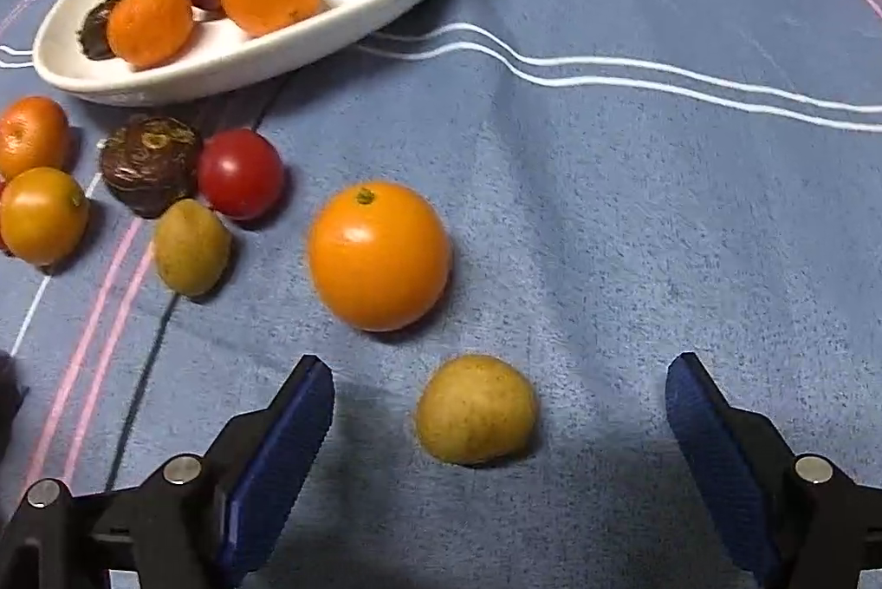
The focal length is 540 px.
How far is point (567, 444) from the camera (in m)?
0.123
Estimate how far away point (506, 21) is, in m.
0.231
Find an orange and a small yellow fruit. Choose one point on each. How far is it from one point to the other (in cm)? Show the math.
Orange: pixel (379, 254), depth: about 12.1 cm
Small yellow fruit: pixel (476, 410), depth: about 11.1 cm
Gap across the image: about 4.0 cm
Depth gap = 12.1 - 11.1 = 1.0 cm
Straight-line distance = sqrt(gap across the image^2 + depth gap^2) = sqrt(4.0^2 + 1.0^2) = 4.1 cm
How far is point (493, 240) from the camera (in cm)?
15.9
